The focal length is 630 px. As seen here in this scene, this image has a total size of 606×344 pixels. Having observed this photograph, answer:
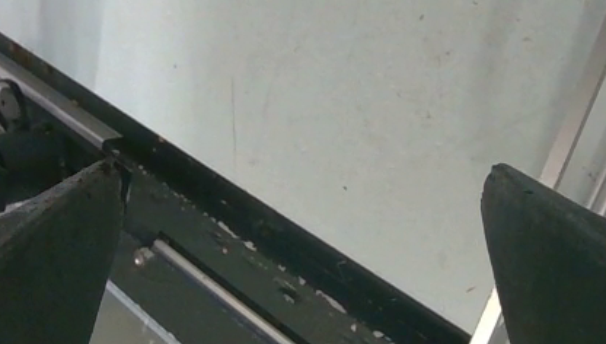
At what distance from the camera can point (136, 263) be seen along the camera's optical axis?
1.780 feet

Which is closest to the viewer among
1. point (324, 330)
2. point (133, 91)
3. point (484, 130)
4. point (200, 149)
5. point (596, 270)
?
point (596, 270)

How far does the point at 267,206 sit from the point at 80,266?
0.329m

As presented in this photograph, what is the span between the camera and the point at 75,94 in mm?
564

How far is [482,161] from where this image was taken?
0.341 metres

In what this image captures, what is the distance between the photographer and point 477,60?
331 mm

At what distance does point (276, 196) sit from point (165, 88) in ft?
0.422

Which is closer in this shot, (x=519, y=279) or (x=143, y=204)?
(x=519, y=279)

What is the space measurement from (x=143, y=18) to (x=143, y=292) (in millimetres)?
229

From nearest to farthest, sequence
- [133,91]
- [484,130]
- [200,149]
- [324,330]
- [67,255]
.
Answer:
[67,255]
[484,130]
[324,330]
[200,149]
[133,91]

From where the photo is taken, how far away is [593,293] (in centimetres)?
9.4

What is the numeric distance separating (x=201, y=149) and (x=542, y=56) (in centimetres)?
25.8

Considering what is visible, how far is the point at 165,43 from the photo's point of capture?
475mm

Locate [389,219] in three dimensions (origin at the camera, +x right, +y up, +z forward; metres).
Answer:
(0.052, -0.028, 0.386)

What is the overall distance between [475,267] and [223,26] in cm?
23.1

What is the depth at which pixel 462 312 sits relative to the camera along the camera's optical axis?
369mm

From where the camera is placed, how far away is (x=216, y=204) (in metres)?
0.483

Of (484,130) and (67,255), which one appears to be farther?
(484,130)

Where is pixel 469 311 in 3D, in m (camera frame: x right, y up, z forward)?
(0.095, -0.078, 0.366)

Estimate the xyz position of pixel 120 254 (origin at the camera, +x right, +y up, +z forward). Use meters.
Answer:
(-0.158, -0.070, 0.553)

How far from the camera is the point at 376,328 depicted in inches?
15.99

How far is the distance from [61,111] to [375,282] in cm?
32.6

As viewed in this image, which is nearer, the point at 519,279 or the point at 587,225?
the point at 587,225
